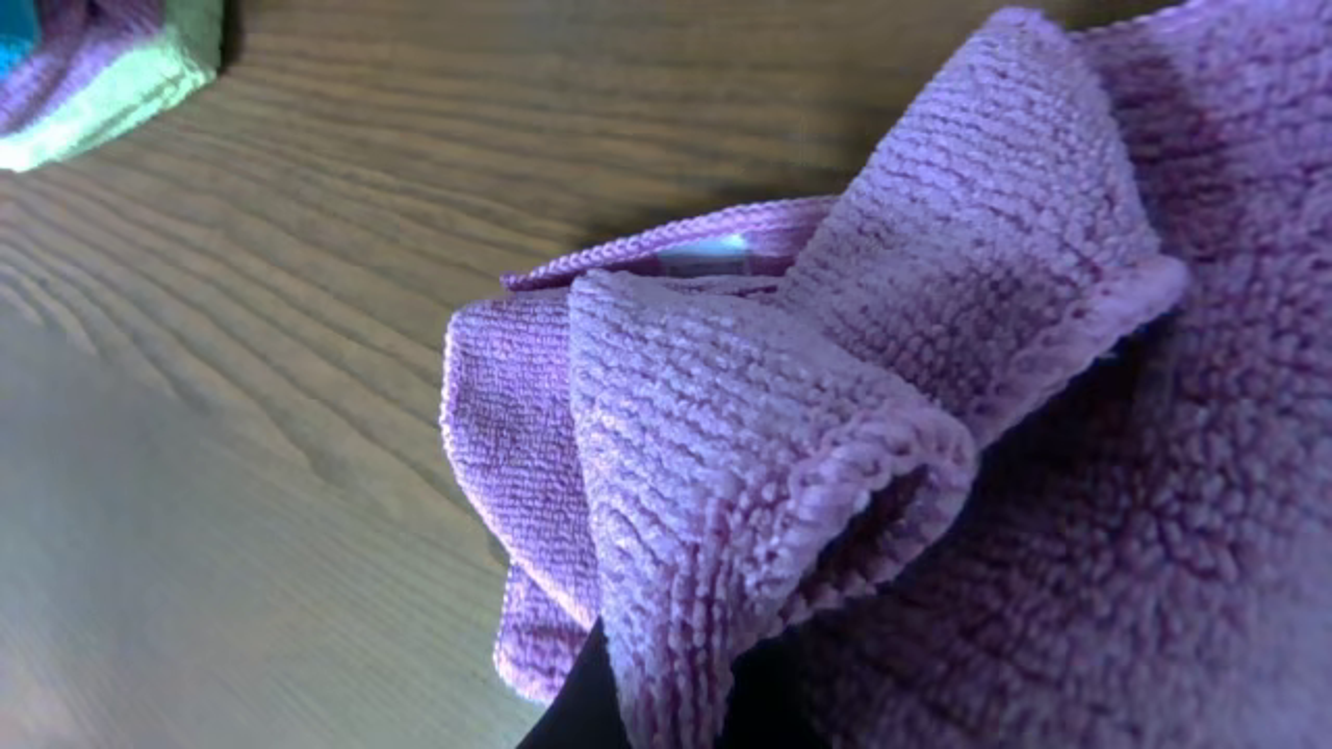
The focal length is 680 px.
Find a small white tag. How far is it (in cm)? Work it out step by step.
Pixel: (714, 256)
Edge pixels: (658, 258), (746, 254)
Size in the image = √((746 − 658)² + (258 − 254)²) = 88 px
True size ≈ 1.9 cm
Depth = focal length × true size ÷ size in the image = 680 × 1.9 ÷ 88 = 14.7 cm
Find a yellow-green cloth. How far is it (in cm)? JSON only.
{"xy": [163, 65], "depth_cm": 22.6}
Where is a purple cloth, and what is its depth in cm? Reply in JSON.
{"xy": [53, 75], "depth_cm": 23.4}
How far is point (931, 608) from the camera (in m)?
0.087
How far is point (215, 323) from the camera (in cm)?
24.7
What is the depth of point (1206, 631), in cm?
7.5
